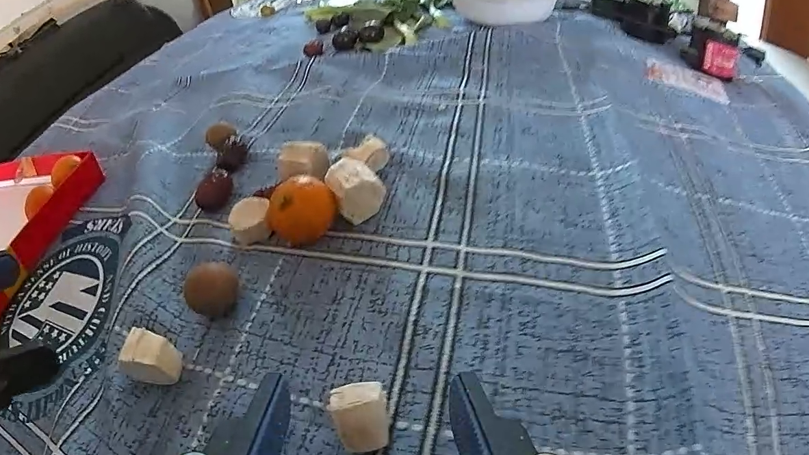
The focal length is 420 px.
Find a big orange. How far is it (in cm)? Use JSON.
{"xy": [302, 209], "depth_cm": 18.9}
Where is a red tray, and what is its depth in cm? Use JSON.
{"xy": [62, 209], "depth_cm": 26.1}
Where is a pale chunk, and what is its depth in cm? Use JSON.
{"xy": [150, 357], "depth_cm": 15.0}
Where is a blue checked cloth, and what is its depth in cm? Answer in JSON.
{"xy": [578, 238], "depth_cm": 18.0}
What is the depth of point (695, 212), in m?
0.177
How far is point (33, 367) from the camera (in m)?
0.114
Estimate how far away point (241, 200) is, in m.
0.240
